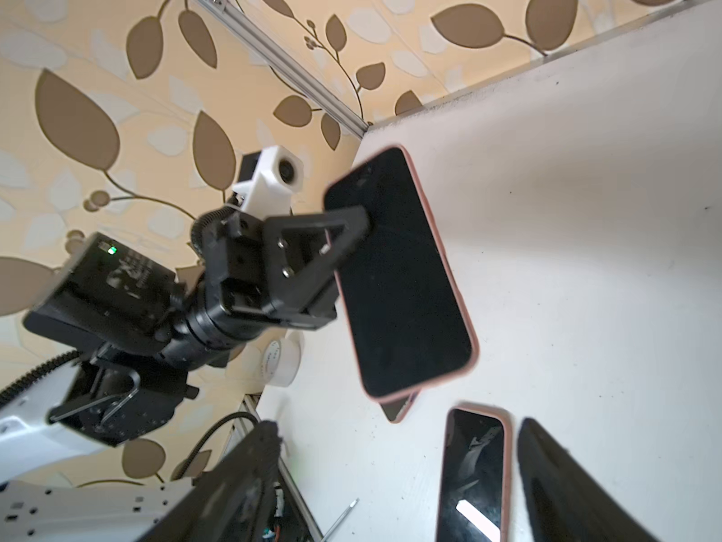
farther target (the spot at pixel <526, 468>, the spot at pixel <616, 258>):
the spot at pixel <616, 258>
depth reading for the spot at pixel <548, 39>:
41.0cm
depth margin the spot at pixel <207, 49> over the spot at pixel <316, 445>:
14.9cm
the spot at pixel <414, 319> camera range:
17.4cm
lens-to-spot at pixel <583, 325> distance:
26.7cm
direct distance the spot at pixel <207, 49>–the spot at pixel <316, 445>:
77.0cm
